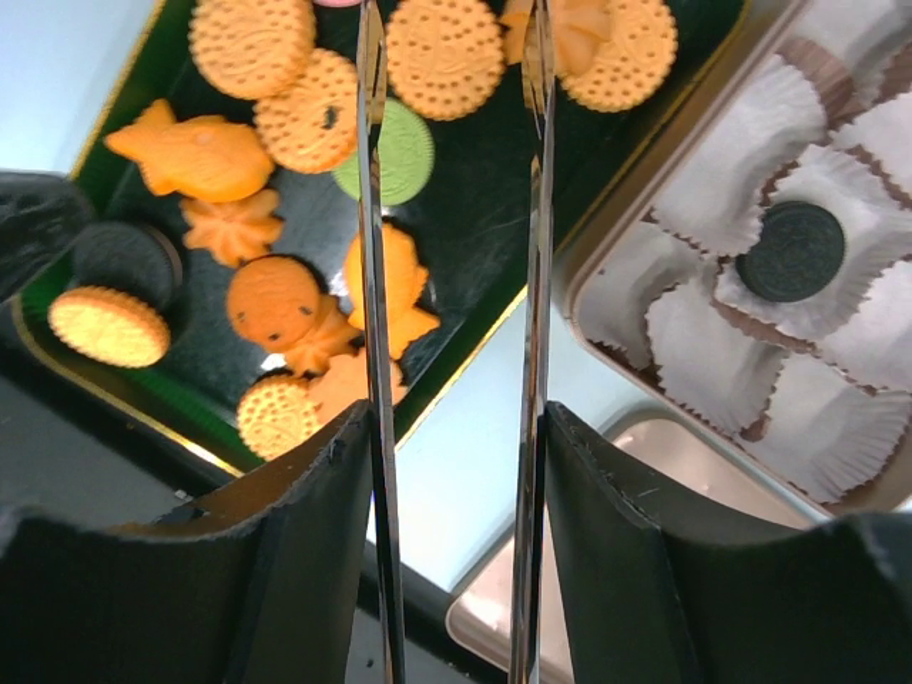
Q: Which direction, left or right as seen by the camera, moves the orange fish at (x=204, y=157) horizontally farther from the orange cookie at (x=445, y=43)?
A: Left
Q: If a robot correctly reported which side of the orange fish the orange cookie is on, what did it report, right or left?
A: Right
